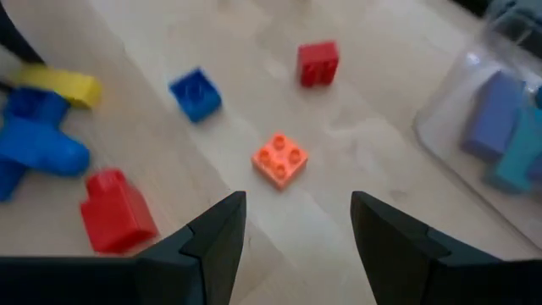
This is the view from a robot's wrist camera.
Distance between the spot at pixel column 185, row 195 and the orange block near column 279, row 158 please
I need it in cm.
approximately 8.1 cm

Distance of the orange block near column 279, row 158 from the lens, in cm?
approximately 20.6 cm

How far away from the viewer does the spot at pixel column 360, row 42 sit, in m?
approximately 0.270 m

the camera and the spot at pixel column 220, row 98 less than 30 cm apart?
yep

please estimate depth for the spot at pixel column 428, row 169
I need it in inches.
approximately 8.7 in

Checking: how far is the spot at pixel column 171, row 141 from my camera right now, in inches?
approximately 9.3 in

